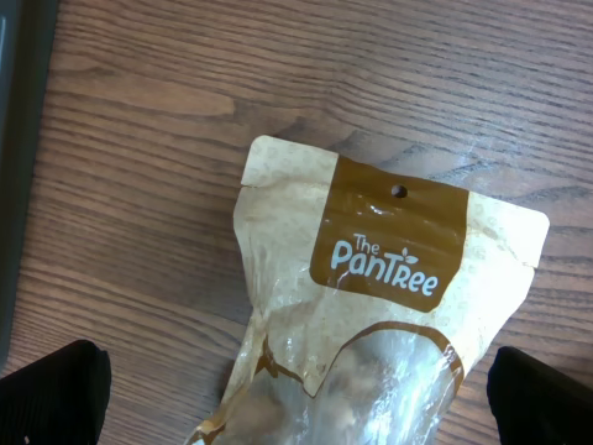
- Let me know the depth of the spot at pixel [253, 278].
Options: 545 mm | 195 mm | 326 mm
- 195 mm
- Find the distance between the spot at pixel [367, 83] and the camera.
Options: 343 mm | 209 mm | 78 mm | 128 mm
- 209 mm
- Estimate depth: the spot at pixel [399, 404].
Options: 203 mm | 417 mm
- 203 mm
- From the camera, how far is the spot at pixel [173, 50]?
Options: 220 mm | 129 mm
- 220 mm
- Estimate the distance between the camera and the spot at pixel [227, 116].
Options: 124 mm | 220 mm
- 220 mm
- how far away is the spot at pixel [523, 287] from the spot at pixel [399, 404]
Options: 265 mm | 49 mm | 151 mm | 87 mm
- 87 mm
